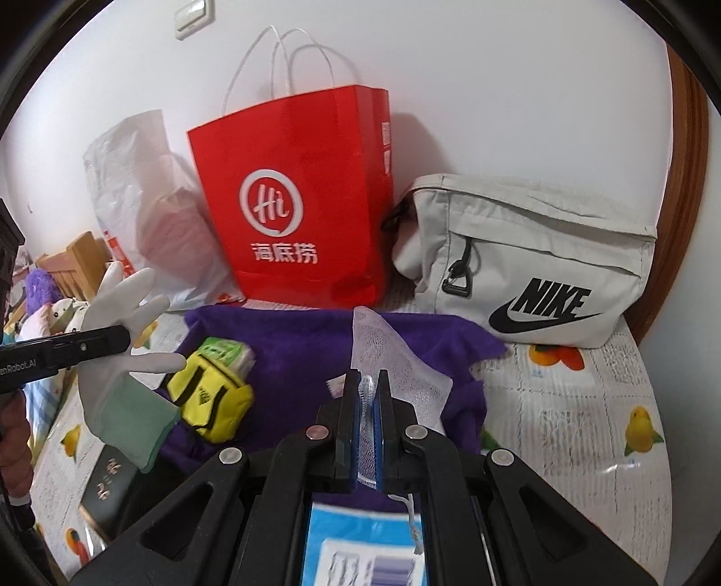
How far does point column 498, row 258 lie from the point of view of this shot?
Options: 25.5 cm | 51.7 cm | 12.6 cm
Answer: 25.5 cm
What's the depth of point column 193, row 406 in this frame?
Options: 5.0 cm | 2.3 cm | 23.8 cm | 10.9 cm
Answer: 23.8 cm
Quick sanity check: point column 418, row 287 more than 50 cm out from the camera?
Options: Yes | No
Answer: No
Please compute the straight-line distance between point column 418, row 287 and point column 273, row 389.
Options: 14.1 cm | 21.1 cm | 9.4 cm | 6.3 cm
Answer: 21.1 cm
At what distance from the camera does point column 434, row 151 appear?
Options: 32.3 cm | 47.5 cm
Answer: 32.3 cm
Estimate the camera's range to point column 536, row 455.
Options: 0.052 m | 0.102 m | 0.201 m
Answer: 0.201 m
